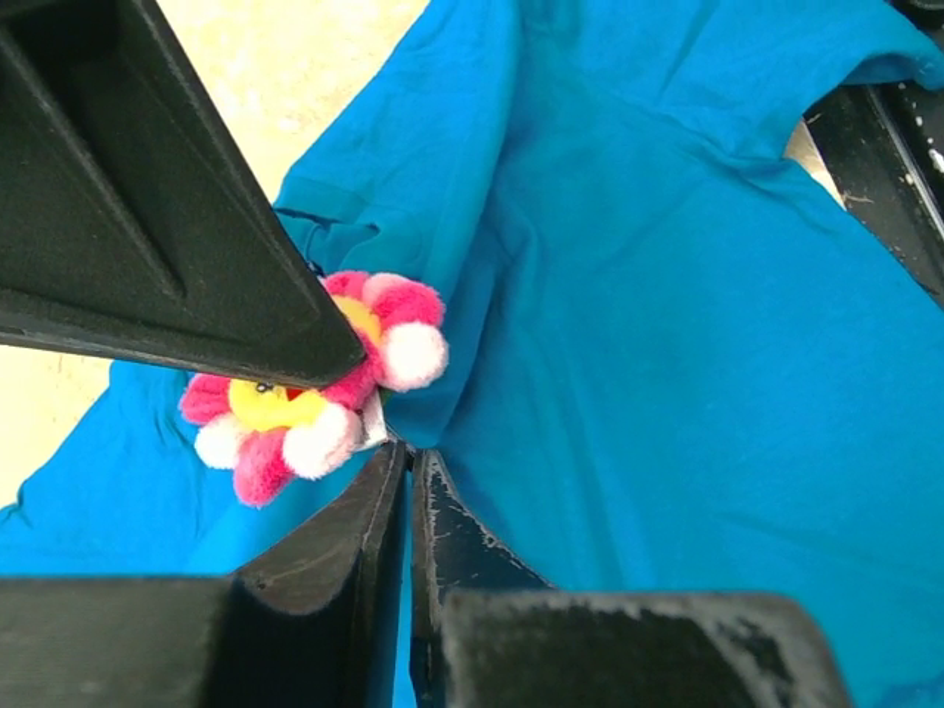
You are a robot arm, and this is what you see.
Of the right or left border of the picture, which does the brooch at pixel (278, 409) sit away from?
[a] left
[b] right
b
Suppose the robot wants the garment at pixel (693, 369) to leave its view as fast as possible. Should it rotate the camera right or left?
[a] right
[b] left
b
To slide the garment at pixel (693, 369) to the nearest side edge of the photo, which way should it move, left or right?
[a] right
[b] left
a
